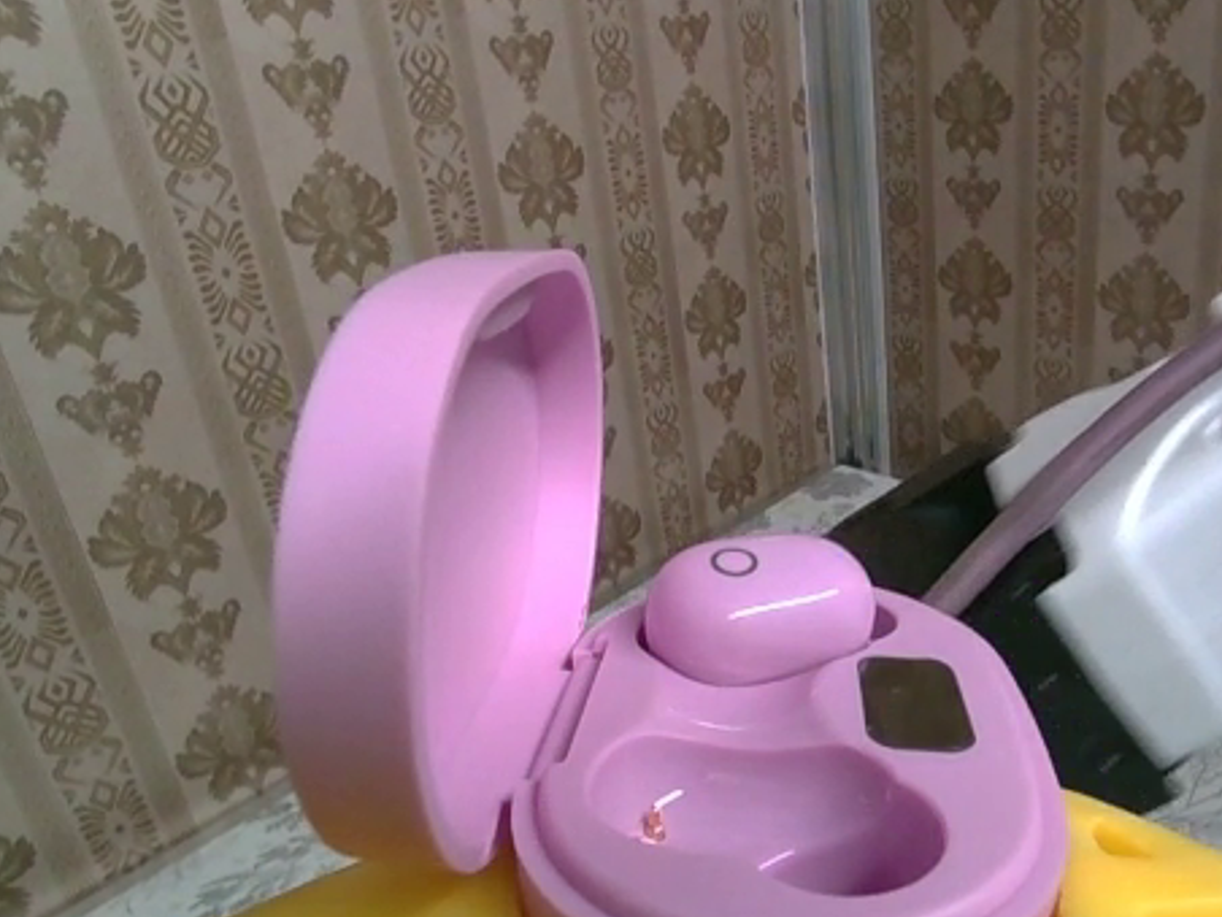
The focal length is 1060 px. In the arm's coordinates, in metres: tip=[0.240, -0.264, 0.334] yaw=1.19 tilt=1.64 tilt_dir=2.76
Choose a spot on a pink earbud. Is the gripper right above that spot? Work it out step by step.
Pink earbud: at (747, 612)
Where the gripper would land: (786, 852)
Gap right in the image ≈ -0.001 m
Gap up in the image ≈ 0.003 m
Image right, in the arm's axes = (cos(yaw), sin(yaw)) = (cos(1.19), sin(1.19)) = (0.372, 0.928)
Image up, in the arm's axes = (-sin(yaw), cos(yaw)) = (-0.928, 0.372)
Move = gap right × image right + gap up × image up = -0.001 × (0.372, 0.928) + 0.003 × (-0.928, 0.372) = (-0.003, 0.000) m
New position = tip + move = (0.240, -0.264) + (-0.003, 0.000) = (0.237, -0.264) m
Length of the move = √((-0.003)² + 0.000²) = 0.003 m
Lined up (within 0.02 m)? 0.003 < 0.02, so yes
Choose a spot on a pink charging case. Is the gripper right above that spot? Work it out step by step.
Pink charging case: at (861, 815)
Where the gripper would land: (786, 852)
Gap right in the image ≈ 0.007 m
Gap up in the image ≈ -0.013 m, after correcting for the viewing angle (in raw pixels, the point is above the landing spot)
Image right, in the arm's axes = (cos(yaw), sin(yaw)) = (cos(1.19), sin(1.19)) = (0.372, 0.928)
Image up, in the arm's axes = (-sin(yaw), cos(yaw)) = (-0.928, 0.372)
Move = gap right × image right + gap up × image up = 0.007 × (0.372, 0.928) + (-0.013) × (-0.928, 0.372) = (0.015, 0.002) m
New position = tip + move = (0.240, -0.264) + (0.015, 0.002) = (0.255, -0.262) m
Length of the move = √(0.015² + 0.002²) = 0.015 m
Lined up (within 0.02 m)? 0.015 < 0.02, so yes
